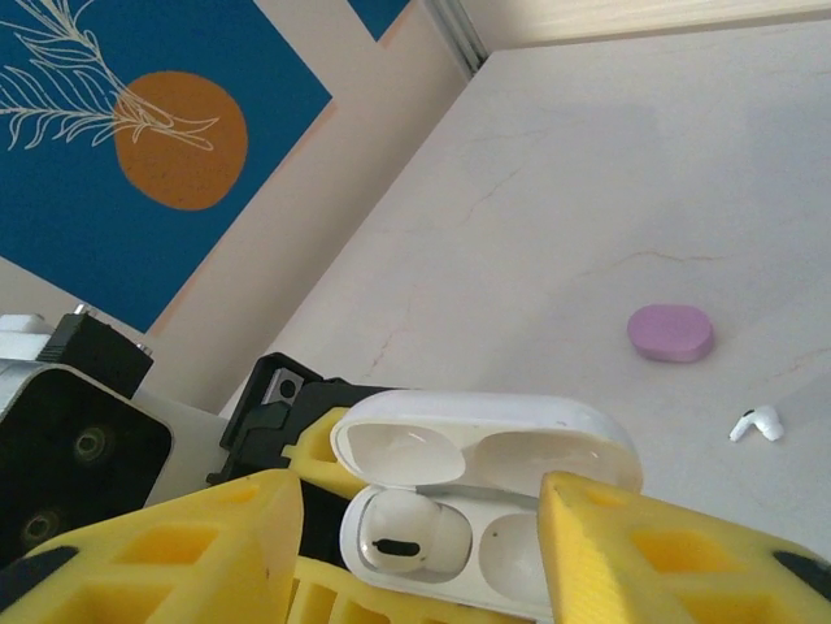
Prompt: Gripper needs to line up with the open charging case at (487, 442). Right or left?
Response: Right

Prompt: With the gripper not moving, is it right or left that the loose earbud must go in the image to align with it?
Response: Left

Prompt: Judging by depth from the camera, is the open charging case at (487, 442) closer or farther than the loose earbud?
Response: Closer

